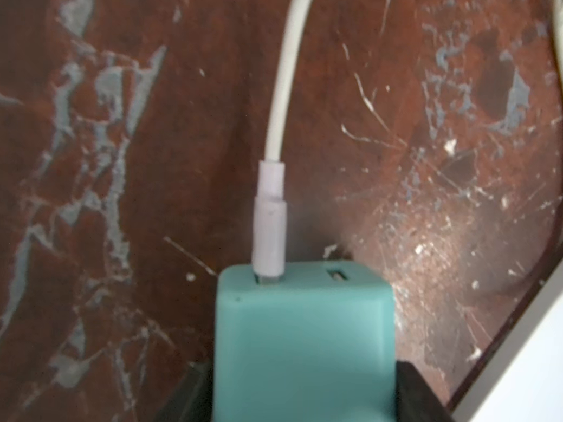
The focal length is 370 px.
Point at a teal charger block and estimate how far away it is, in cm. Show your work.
Location: (304, 368)
Endpoints: (214, 383), (395, 380)
Span in the image = √((395 - 214)² + (383 - 380)²) = 181 px
Actual span ≈ 3.9 cm
Distance from the camera = focal length · actual span / span in the image = 370 · 3.9 / 181 = 8.0 cm
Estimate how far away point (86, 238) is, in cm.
9.1
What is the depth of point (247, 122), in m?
0.10
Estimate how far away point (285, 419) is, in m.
0.07
